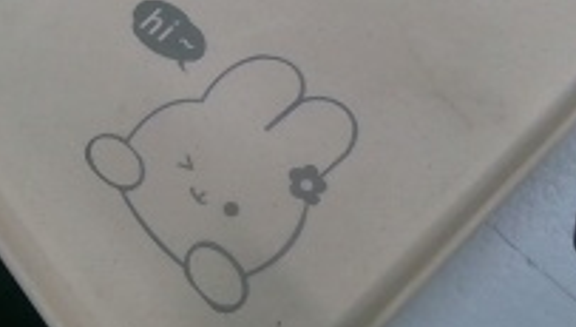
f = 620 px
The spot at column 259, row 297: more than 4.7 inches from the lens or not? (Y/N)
Y
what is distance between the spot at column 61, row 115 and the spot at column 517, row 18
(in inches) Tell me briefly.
Around 6.2 inches, point to point.
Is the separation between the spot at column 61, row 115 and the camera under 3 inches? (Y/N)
N
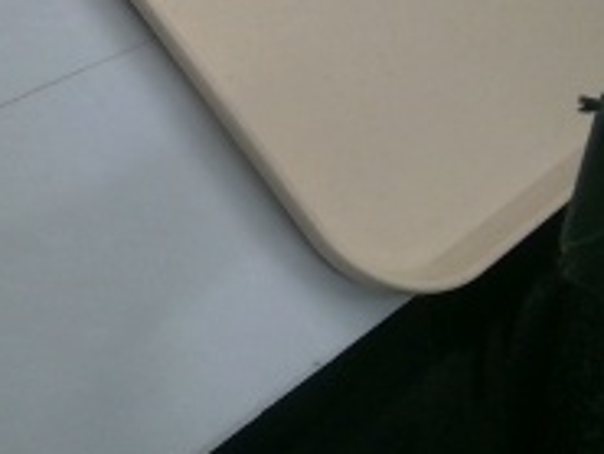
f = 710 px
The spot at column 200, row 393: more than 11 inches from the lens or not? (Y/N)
N
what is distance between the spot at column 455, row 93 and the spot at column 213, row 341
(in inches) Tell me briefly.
Around 4.8 inches, point to point.
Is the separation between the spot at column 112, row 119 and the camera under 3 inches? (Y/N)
N
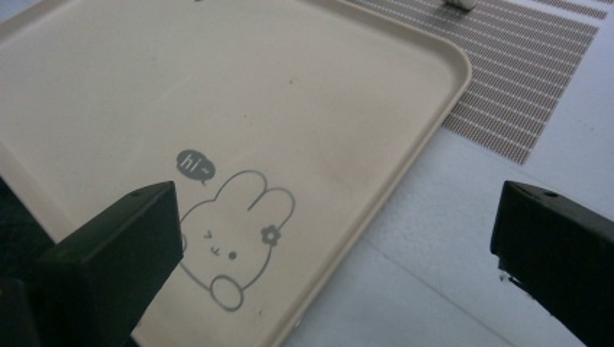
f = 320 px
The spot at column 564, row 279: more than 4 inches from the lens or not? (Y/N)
N
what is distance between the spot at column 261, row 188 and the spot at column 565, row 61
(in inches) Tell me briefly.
Around 9.4 inches, point to point.
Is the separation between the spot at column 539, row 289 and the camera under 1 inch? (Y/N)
N
